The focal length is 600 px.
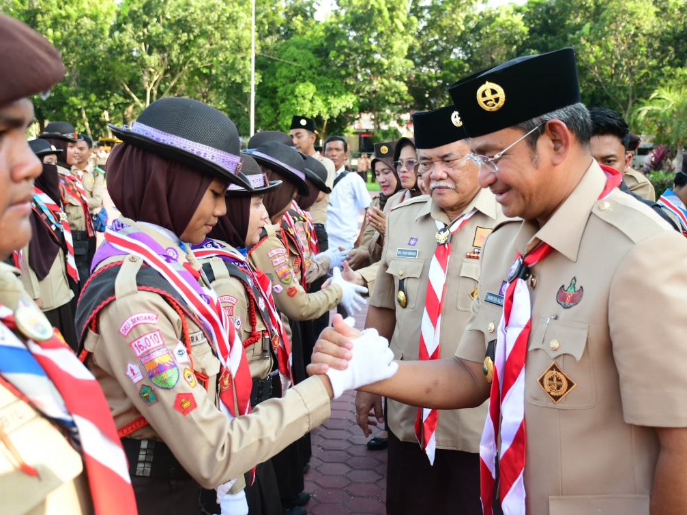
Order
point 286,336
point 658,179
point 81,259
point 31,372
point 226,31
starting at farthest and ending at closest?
point 226,31 > point 658,179 > point 81,259 > point 286,336 > point 31,372

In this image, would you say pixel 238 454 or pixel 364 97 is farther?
pixel 364 97

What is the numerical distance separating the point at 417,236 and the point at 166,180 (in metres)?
1.73

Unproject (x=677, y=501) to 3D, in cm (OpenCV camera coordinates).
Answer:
(93, 68, 165)

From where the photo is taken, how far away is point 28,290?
5.45m

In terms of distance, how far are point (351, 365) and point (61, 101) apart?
32.5 metres

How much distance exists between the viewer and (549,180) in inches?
76.8

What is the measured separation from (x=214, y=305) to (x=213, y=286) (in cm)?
64

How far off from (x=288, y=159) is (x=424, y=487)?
2.33 m

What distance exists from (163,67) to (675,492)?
29893 mm

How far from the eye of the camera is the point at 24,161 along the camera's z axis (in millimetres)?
1117

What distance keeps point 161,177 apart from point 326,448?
364 cm

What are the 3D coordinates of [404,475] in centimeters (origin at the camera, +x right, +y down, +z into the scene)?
(33, 119, 328)

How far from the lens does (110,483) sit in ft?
3.89

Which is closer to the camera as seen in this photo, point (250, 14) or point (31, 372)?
point (31, 372)

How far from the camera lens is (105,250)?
85.0 inches

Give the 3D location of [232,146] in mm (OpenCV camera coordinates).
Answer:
(-420, -418, 2292)

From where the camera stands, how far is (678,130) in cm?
1955

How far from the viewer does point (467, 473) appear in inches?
120

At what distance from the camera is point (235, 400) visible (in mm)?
2323

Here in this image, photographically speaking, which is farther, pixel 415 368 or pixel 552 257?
pixel 415 368

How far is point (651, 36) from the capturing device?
84.4 ft

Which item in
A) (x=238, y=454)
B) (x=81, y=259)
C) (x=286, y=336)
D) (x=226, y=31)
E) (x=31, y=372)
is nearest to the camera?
(x=31, y=372)
